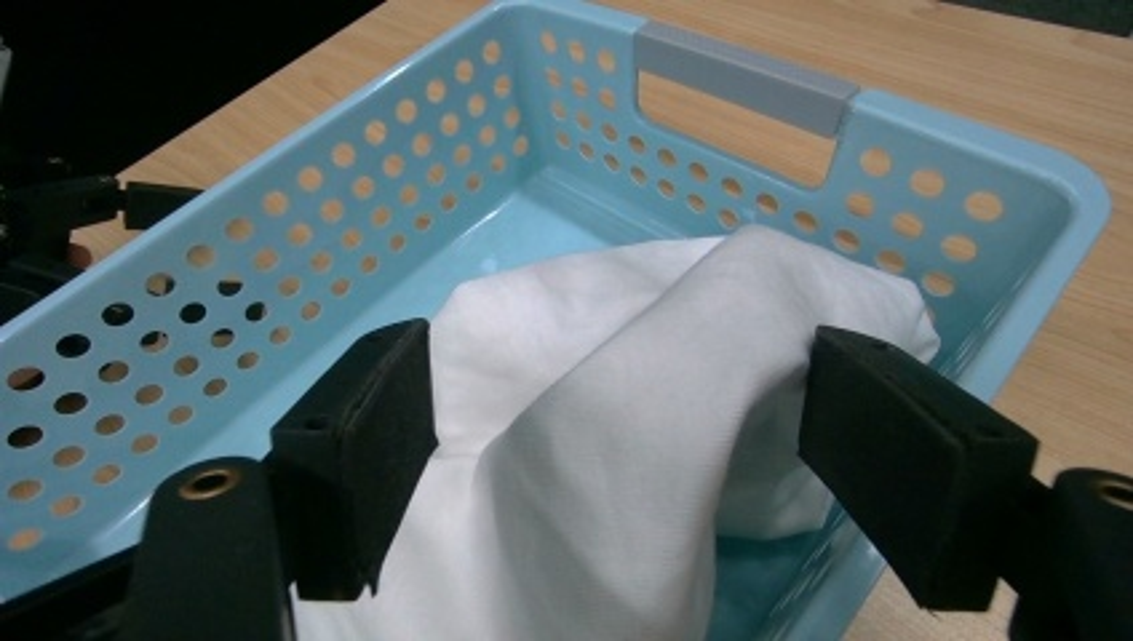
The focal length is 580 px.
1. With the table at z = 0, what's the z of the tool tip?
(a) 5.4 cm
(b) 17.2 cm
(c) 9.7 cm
c
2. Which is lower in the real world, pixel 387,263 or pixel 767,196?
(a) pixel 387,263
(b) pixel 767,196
a
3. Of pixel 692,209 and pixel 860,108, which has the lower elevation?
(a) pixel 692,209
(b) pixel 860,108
a
